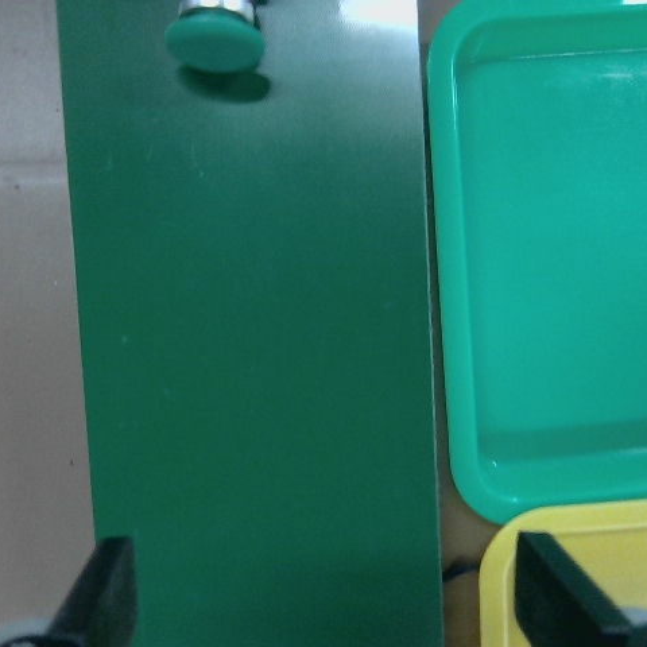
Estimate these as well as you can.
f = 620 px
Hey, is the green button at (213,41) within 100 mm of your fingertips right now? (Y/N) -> N
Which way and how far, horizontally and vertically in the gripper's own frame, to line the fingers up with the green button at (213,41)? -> 36 mm to the left and 161 mm up
